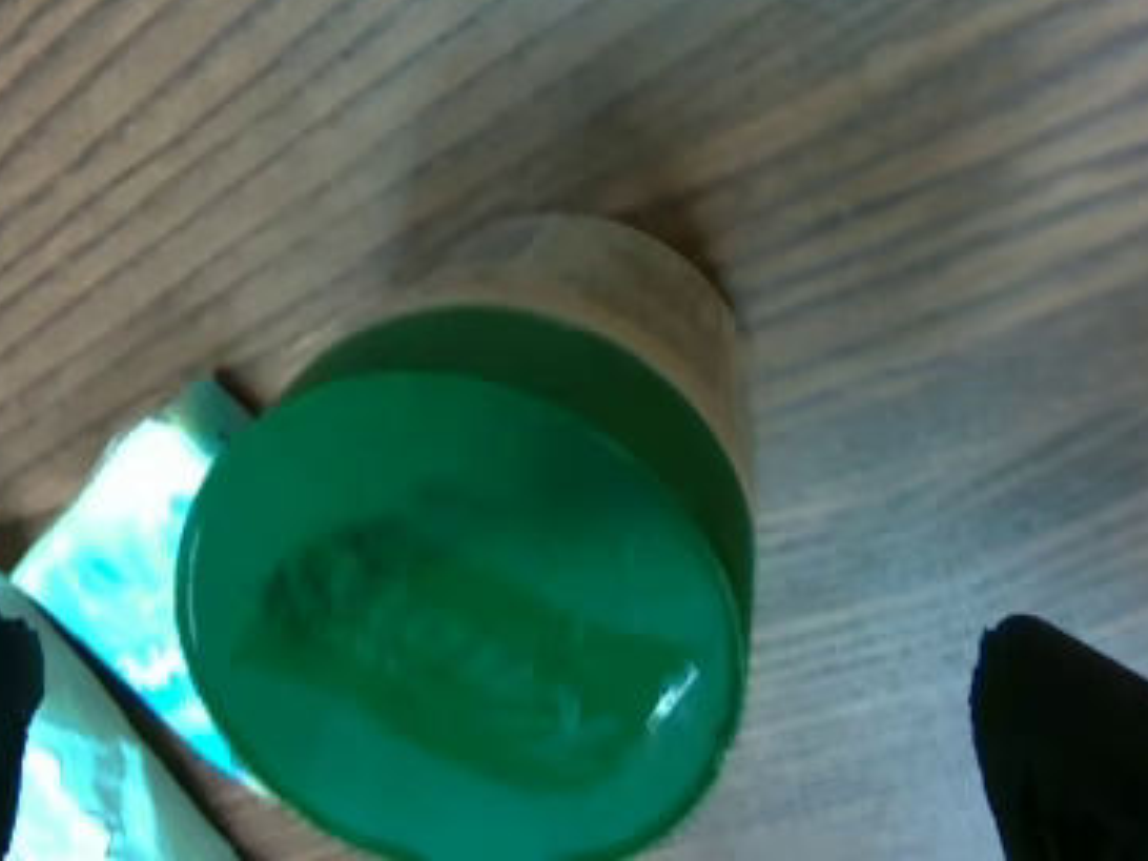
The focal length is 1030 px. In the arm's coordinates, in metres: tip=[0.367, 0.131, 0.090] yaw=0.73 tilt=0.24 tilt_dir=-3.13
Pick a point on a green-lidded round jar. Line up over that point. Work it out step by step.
Green-lidded round jar: at (465, 559)
Where the gripper would land: (547, 579)
Gap right in the picture ≈ -0.009 m
Gap up in the picture ≈ 0.002 m
Picture right, in the arm's axes = (cos(yaw), sin(yaw)) = (cos(0.73), sin(0.73)) = (0.745, 0.667)
Picture up, in the arm's axes = (-sin(yaw), cos(yaw)) = (-0.667, 0.745)
Move = gap right · picture right + gap up · picture up = -0.009 · (0.745, 0.667) + 0.002 · (-0.667, 0.745) = (-0.008, -0.005) m
New position = tip + move = (0.367, 0.131) + (-0.008, -0.005) = (0.359, 0.126) m
Length of the move = √((-0.008)² + (-0.005)²) = 0.009 m
Lined up already (within 0.02 m)? 0.009 < 0.02, so yes
